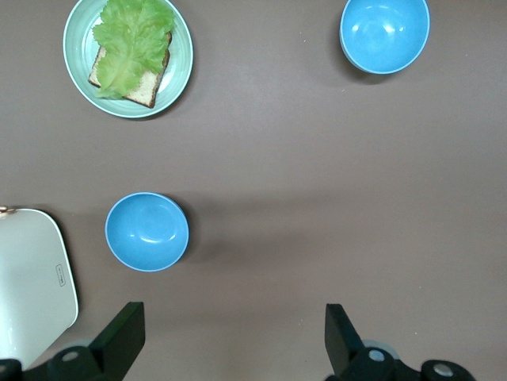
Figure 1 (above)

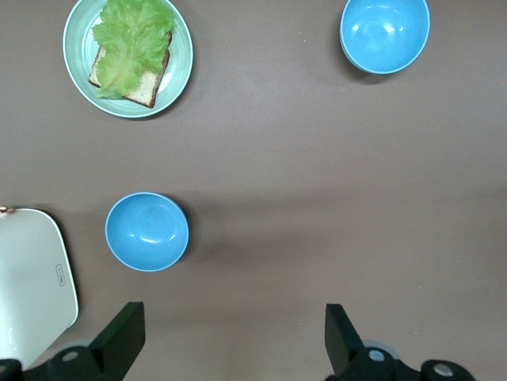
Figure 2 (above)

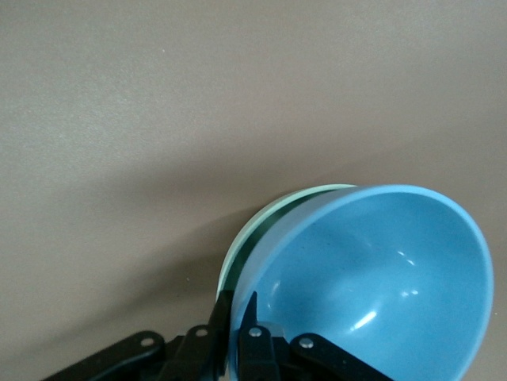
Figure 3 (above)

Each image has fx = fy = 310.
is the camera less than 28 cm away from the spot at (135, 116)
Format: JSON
{"estimate": true}
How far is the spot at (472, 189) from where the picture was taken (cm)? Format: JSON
{"estimate_cm": 26.0}
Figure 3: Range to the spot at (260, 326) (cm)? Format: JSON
{"estimate_cm": 12.2}
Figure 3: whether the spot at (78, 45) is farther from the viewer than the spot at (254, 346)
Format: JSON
{"estimate": true}
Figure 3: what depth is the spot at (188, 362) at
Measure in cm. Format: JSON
{"estimate_cm": 9.3}
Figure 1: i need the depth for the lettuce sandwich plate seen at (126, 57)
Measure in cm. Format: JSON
{"estimate_cm": 46.5}
